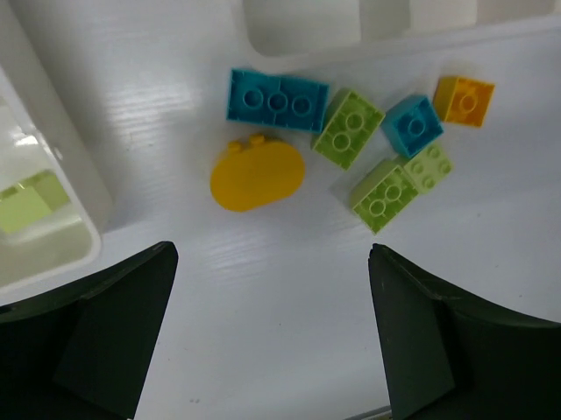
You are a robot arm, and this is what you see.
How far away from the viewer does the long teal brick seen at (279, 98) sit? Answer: approx. 221 mm
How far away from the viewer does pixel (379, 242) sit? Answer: approx. 292 mm
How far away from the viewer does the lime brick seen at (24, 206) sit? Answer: approx. 202 mm
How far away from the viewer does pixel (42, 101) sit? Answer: approx. 186 mm
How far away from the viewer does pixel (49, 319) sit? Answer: approx. 73 mm
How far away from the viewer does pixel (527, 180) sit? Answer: approx. 297 mm
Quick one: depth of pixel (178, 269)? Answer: approx. 268 mm
